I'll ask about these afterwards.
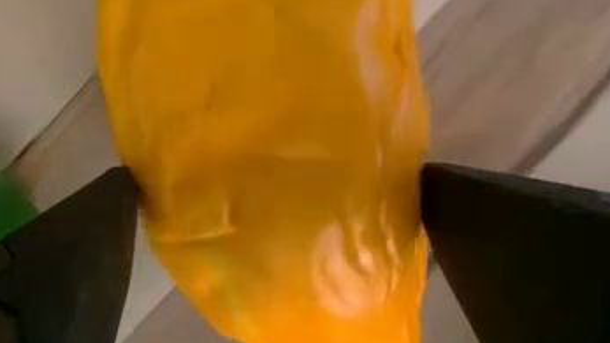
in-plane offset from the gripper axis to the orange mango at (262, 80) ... 0.5cm to the left, then 2.5cm up
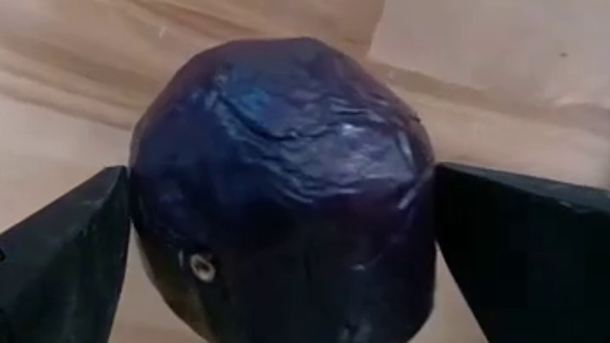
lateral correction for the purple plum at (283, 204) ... 0.2cm to the left
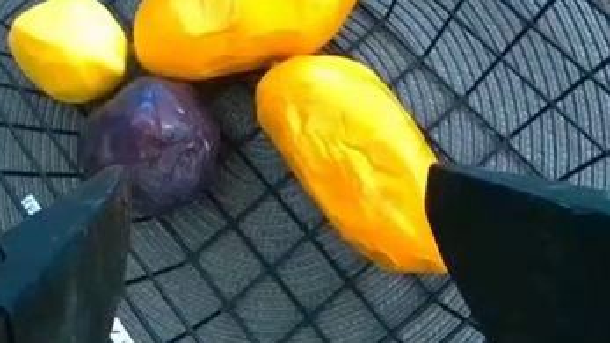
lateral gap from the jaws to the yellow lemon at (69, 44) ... 9.0cm to the left
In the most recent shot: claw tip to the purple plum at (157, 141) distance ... 14.6cm
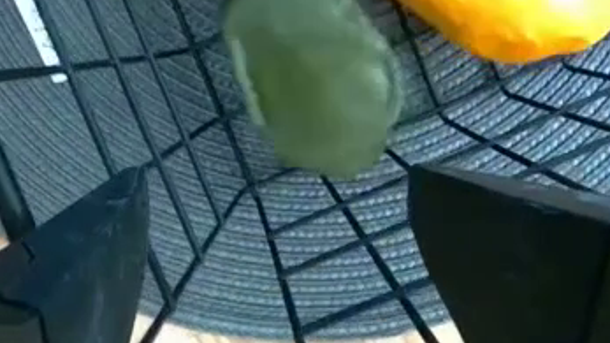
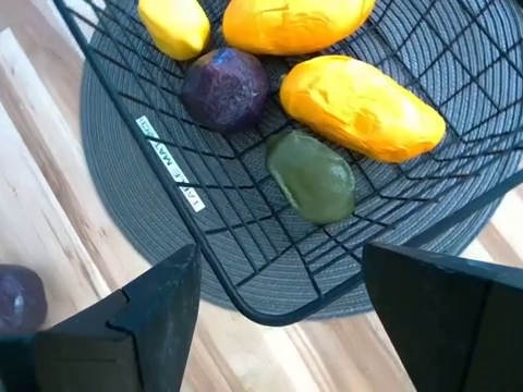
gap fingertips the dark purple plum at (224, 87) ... 17.1cm
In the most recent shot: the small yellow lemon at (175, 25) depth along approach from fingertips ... 20.3cm
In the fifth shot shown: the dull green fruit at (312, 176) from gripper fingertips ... 14.1cm
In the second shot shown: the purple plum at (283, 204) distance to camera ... 8.9cm
